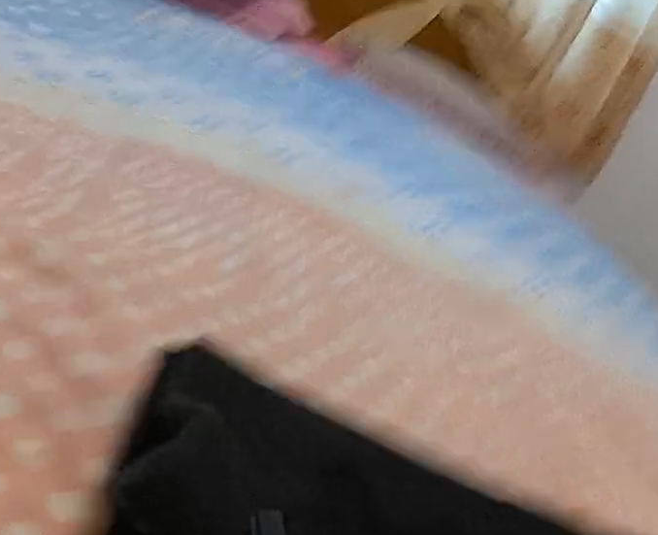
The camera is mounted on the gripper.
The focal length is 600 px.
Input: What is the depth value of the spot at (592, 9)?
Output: 179.3 cm.
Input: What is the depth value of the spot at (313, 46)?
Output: 161.7 cm.
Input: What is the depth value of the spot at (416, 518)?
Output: 20.5 cm.
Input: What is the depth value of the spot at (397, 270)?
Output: 44.3 cm.
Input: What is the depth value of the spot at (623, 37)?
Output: 183.8 cm.
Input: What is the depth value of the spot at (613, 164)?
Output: 212.0 cm.
